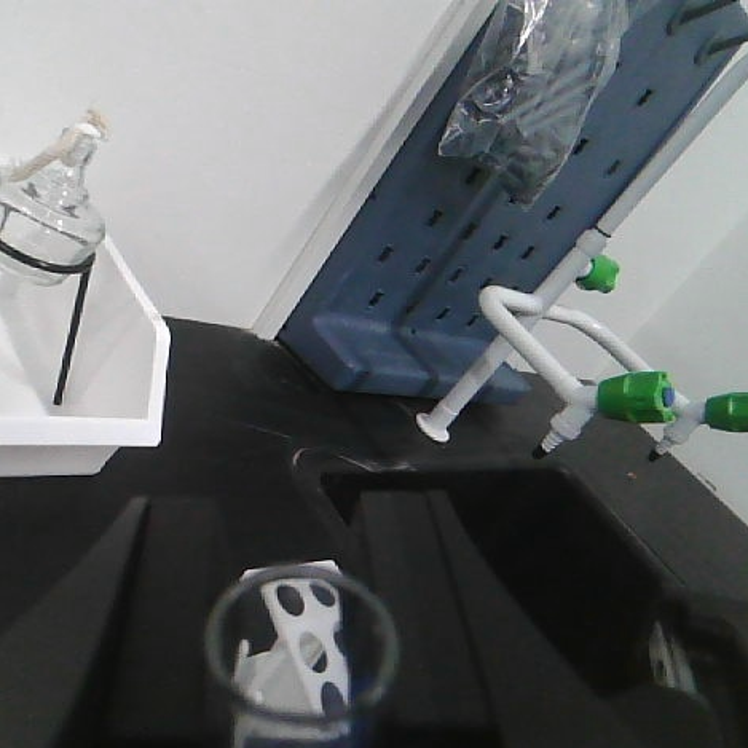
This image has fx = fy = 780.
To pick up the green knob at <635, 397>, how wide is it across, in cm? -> 4.0 centimetres
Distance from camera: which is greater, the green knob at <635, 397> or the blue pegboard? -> The blue pegboard
